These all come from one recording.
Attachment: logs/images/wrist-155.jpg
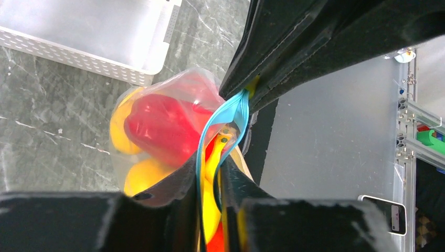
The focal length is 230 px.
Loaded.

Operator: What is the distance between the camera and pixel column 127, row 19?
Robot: roughly 44.6 centimetres
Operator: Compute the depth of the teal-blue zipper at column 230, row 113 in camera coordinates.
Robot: roughly 10.5 centimetres
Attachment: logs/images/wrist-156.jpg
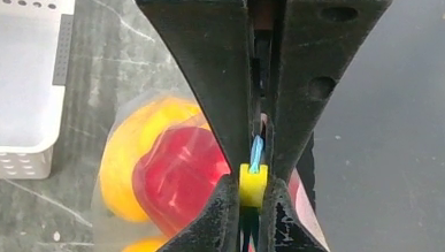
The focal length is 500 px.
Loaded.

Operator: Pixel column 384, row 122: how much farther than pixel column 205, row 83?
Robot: roughly 47.1 centimetres
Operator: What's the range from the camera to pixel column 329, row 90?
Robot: roughly 13.2 centimetres
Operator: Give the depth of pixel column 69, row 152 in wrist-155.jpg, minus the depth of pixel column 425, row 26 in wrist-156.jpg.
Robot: -32.7 centimetres
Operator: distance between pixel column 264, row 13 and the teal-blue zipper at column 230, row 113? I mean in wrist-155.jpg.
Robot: roughly 5.0 centimetres
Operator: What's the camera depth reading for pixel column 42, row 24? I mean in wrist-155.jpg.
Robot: roughly 39.5 centimetres
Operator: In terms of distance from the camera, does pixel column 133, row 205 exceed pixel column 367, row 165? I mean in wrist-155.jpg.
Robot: no
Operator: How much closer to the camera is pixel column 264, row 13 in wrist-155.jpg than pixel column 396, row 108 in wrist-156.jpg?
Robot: 55.4 centimetres
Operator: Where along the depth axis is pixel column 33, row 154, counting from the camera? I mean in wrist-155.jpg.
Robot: roughly 35.3 centimetres
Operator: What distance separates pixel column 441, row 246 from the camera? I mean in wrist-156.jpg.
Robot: roughly 53.7 centimetres
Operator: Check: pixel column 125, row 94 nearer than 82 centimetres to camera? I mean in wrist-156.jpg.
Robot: yes
